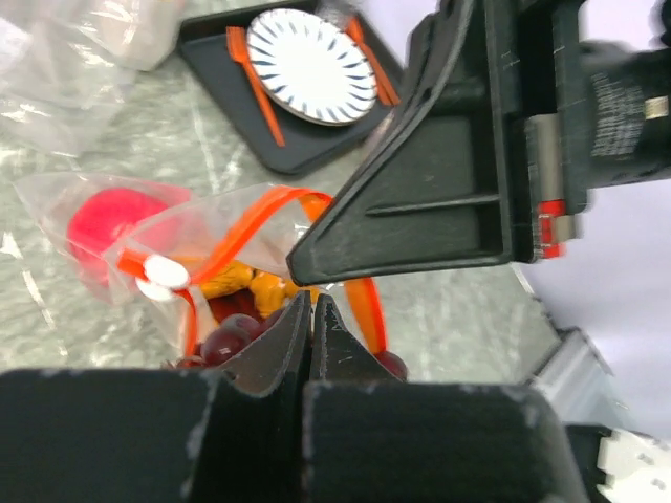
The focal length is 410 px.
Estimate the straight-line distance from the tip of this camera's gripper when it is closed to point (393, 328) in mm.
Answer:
383

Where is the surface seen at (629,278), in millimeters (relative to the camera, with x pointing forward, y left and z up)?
(601, -438, -36)

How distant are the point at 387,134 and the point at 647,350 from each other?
26.72 inches

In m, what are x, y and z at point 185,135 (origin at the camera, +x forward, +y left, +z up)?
(0.476, 0.174, 0.138)

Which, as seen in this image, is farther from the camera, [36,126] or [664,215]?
[664,215]

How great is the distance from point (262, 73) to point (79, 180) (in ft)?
0.888

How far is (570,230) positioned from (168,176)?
0.416 metres

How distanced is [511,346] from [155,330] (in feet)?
1.589

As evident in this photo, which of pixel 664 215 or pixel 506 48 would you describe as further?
pixel 664 215

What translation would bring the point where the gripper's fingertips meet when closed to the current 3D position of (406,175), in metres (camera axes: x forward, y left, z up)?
(0.002, -0.032, 0.047)

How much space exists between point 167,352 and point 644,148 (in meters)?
0.386

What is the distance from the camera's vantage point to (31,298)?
353 millimetres

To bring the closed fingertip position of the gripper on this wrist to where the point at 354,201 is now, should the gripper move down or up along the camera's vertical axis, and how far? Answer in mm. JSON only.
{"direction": "up", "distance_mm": 37}

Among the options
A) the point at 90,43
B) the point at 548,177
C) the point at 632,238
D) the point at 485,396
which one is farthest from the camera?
the point at 632,238

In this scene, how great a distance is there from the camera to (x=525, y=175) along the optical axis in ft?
0.452

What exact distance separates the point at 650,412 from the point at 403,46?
74.0 centimetres

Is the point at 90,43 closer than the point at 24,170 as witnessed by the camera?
No

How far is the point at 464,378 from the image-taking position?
0.541 metres

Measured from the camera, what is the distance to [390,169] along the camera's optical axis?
150 mm

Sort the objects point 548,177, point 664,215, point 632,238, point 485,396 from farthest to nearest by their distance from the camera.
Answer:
point 632,238, point 664,215, point 548,177, point 485,396

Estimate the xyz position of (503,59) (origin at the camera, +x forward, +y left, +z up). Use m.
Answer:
(0.137, -0.057, 0.066)

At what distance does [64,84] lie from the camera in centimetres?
43.2

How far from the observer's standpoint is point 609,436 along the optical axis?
402mm

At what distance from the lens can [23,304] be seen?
13.74 inches

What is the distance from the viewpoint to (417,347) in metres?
0.523

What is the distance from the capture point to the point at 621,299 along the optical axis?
0.622 m

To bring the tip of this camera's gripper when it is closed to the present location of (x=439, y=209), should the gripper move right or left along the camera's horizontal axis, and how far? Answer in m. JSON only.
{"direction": "right", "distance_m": 0.045}
